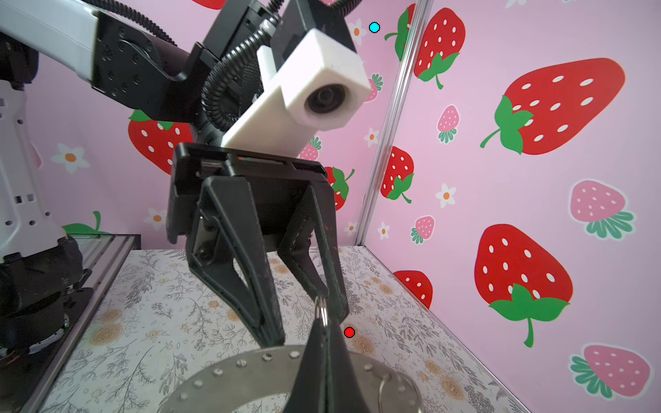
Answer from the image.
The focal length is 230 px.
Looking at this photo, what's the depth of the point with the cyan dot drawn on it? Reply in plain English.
I'd say 71.7 centimetres.

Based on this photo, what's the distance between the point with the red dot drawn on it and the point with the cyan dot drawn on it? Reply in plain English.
I get 80.6 centimetres.

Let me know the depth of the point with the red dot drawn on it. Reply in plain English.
Somewhere near 49.5 centimetres.

